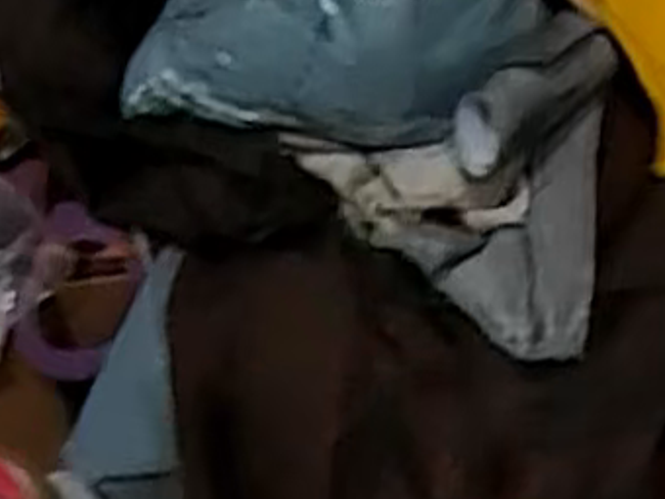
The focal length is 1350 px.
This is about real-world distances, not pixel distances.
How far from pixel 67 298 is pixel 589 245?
334 mm

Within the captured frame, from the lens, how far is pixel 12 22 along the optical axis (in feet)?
2.83

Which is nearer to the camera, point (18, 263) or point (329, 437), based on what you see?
point (18, 263)

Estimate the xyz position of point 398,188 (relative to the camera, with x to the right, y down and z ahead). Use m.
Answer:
(0.041, -0.039, 0.870)

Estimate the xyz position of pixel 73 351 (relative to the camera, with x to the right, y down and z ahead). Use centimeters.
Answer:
(-16.4, 6.5, 84.9)

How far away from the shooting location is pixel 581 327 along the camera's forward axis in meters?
0.88

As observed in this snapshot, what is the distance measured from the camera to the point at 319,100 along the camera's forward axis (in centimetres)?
85.2

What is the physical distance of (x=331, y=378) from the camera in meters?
0.88

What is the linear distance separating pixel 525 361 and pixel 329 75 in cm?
22.0

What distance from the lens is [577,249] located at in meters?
0.87

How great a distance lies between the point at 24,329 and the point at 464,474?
0.30 metres

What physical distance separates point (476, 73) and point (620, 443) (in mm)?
249

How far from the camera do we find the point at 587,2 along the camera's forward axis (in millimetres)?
897

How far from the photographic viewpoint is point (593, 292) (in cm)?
87.8

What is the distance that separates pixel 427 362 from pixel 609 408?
11.4 cm

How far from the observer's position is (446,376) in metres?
0.89

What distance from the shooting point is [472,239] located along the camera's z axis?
0.88 metres

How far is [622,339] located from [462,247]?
4.47 inches

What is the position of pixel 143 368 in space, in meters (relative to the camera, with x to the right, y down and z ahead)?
(-0.124, 0.078, 0.882)

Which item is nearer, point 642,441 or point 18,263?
point 18,263
